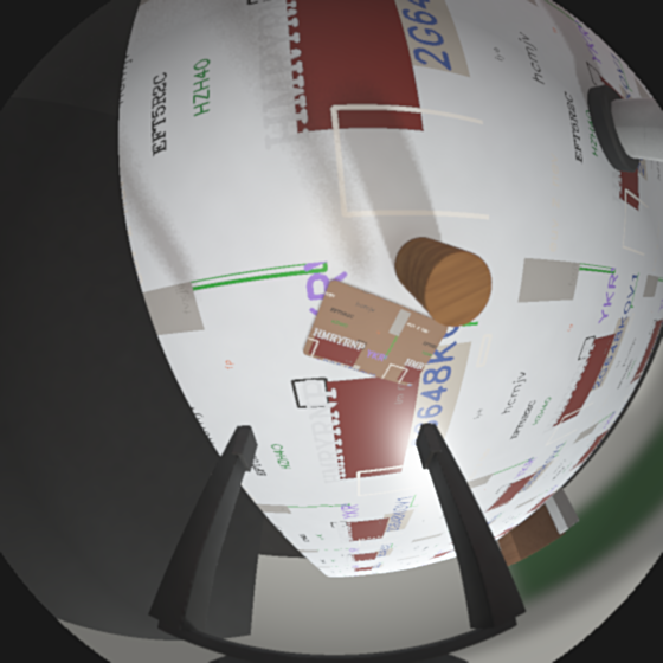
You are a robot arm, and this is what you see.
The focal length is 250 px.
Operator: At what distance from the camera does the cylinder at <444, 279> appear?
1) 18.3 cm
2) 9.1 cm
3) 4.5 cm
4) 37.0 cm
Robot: 2
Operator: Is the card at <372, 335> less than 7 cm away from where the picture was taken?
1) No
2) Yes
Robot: 1
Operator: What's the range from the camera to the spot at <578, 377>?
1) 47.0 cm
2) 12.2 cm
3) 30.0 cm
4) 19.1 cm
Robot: 4
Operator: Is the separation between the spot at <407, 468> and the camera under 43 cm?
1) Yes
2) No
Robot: 1
